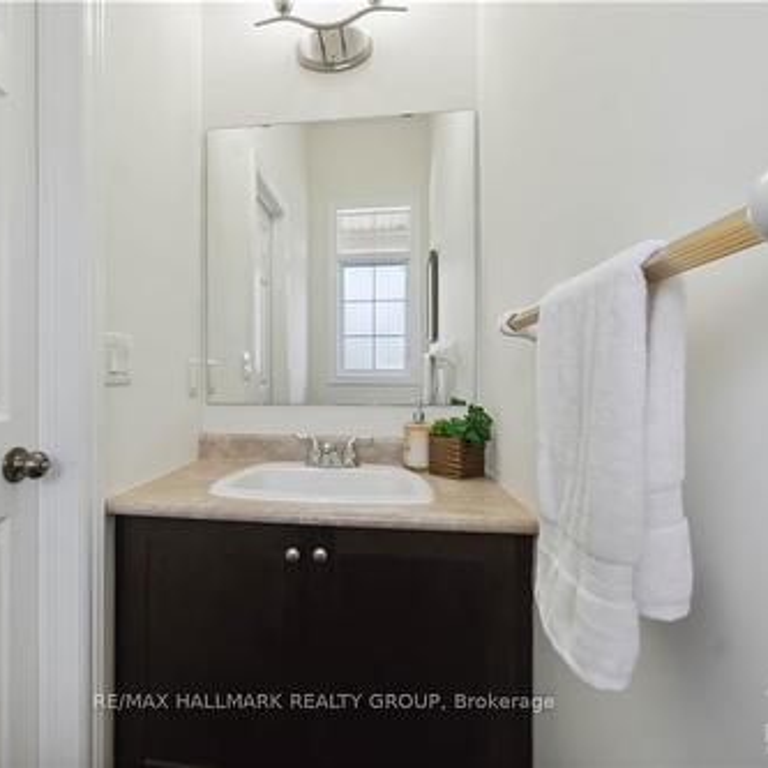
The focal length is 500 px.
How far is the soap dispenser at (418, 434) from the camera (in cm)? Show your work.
Edge pixels: (419, 398), (417, 471)
True span ≈ 21.3 cm
Apparent span = √((419 - 417)² + (471 - 398)²) = 73 px
Distance from the camera = focal length · true span / apparent span = 500 · 21.3 / 73 = 145.9 cm
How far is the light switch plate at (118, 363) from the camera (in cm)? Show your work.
Edge pixels: (118, 333), (118, 386)
True span ≈ 11.9 cm
Apparent span = 386 - 333 = 53 px
Distance from the camera = focal length · true span / apparent span = 500 · 11.9 / 53 = 112.3 cm
